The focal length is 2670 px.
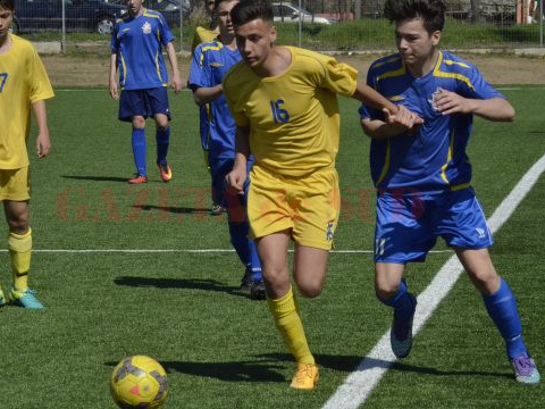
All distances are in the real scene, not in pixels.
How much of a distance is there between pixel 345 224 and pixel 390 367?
10.2 m

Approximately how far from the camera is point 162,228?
76.8 ft

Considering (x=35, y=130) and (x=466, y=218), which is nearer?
(x=466, y=218)

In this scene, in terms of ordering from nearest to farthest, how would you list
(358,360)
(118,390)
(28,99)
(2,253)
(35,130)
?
(118,390) → (358,360) → (28,99) → (2,253) → (35,130)

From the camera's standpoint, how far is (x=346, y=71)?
43.0 ft

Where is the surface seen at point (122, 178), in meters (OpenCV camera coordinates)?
(-1.72, -0.29, 30.48)

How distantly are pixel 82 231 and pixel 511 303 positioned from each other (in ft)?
35.8

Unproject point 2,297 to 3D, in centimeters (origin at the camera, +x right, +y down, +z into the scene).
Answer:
(-168, 58, 1659)

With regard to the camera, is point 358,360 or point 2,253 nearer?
point 358,360

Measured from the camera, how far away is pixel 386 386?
12.7 m

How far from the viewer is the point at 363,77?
57.1m

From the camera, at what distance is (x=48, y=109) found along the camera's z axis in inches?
1835

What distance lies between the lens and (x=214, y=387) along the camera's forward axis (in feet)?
42.1

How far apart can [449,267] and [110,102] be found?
30.4 metres

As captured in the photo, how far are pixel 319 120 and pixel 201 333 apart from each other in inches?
94.1

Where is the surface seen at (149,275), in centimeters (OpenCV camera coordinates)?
(-88, 51, 1916)

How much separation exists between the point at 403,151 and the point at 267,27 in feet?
2.93

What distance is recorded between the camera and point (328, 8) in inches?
2865

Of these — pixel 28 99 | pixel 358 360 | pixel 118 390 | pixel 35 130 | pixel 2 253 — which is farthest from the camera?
pixel 35 130

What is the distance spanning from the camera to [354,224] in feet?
77.5

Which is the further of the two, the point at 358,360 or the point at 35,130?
the point at 35,130

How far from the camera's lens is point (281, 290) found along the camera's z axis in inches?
504

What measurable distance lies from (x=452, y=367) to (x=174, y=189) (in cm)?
1538
